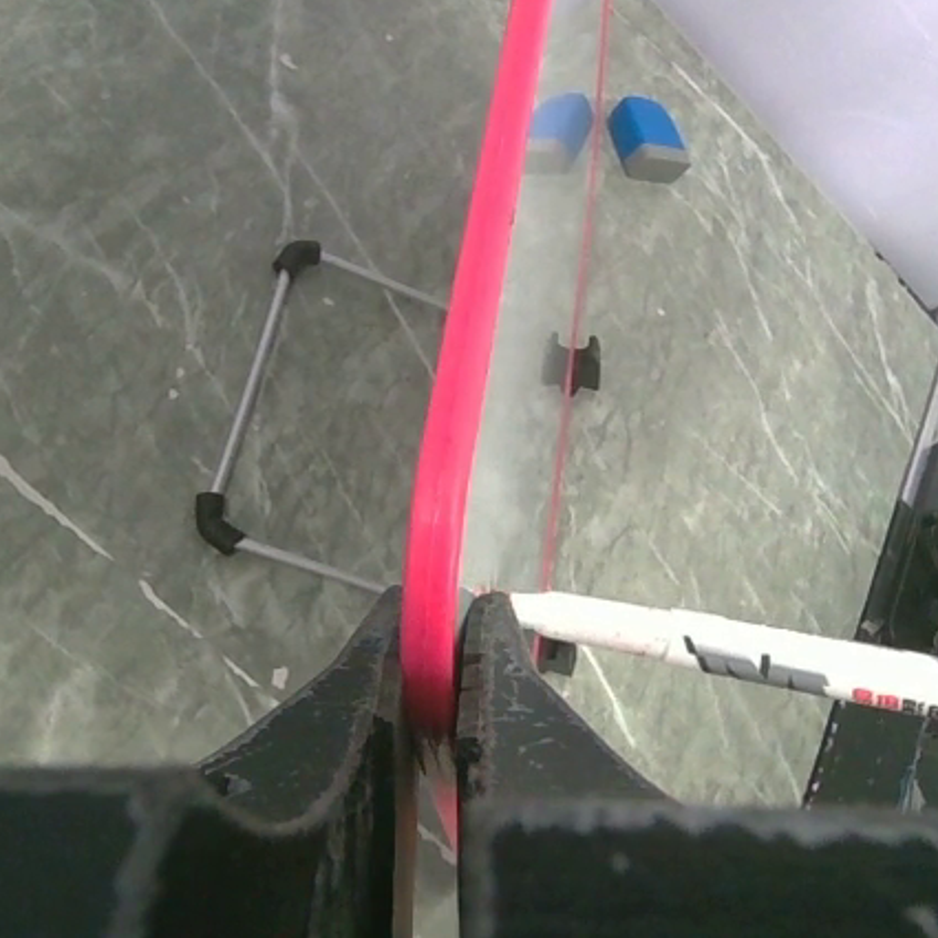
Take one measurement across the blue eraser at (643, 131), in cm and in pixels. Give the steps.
True span ≈ 5.9 cm
Endpoints: (629, 95), (664, 181)
Apparent span = √((664 - 629)² + (181 - 95)²) = 93 px
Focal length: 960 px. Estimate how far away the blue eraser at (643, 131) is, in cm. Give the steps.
Depth = focal length · true span / apparent span = 960 · 5.9 / 93 = 60.9 cm
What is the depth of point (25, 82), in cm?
39.7
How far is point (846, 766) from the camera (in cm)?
51.8
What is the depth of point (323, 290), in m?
0.442
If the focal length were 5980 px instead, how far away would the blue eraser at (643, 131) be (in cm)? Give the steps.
Depth = focal length · true span / apparent span = 5980 · 5.9 / 93 = 379.4 cm
